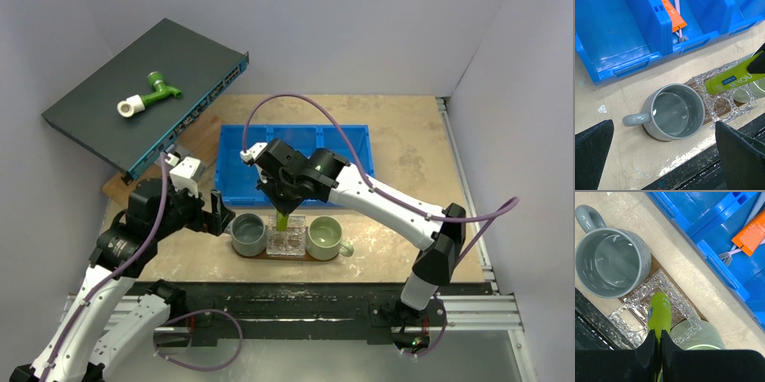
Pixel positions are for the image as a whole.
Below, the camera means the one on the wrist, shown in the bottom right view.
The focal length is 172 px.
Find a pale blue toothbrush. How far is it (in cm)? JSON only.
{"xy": [760, 200], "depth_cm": 29.7}
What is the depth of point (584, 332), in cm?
36.0
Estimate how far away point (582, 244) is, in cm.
22.1
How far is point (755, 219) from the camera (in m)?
0.291
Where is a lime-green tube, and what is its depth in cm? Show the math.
Location: (659, 311)
Edges: (648, 316), (671, 319)
Apparent size = √((671 - 648)² + (319 - 316)²) = 23 px
True size ≈ 2.4 cm
Distance from the camera = focal length × true size / apparent size = 172 × 2.4 / 23 = 17.9 cm
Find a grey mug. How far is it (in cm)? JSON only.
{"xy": [607, 263], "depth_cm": 29.4}
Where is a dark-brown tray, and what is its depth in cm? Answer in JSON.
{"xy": [655, 263], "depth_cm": 30.7}
